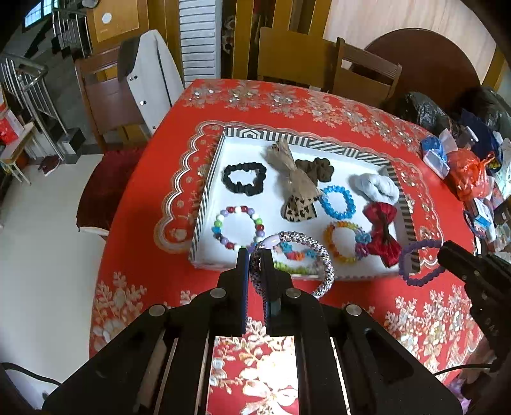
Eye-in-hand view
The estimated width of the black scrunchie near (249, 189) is 0.060 meters.
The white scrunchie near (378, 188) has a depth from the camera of 0.283 meters.
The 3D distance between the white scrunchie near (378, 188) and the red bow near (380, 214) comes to 0.045 meters.
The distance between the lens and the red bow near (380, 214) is 0.273 meters.
